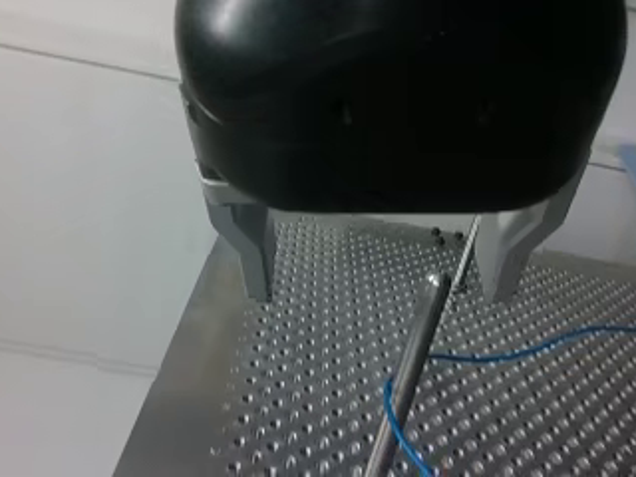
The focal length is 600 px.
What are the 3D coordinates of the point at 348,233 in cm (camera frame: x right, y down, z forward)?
(3.5, -0.6, 69.1)

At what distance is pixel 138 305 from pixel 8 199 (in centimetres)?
33.4

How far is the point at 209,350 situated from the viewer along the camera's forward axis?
436 millimetres

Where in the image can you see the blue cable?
(543, 348)

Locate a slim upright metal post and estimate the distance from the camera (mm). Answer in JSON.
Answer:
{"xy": [414, 358], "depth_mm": 264}

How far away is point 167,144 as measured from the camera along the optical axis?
1184mm

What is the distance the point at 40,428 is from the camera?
1204 mm

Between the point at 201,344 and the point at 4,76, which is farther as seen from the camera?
the point at 4,76

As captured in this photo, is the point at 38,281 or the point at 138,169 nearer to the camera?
the point at 138,169

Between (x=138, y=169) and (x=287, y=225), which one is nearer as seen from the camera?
(x=287, y=225)

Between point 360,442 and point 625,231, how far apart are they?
3.446 ft

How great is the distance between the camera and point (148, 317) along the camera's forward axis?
4.459 feet

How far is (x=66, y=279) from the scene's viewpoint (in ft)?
4.324

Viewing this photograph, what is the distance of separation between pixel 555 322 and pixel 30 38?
104.3 cm

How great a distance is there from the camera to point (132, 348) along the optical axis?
4.571 ft

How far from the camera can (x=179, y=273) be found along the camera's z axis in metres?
1.309

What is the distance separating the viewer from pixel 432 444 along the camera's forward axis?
389 mm

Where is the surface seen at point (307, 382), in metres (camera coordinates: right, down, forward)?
(-0.008, 0.102, 0.423)

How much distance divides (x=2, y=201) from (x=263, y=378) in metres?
1.029
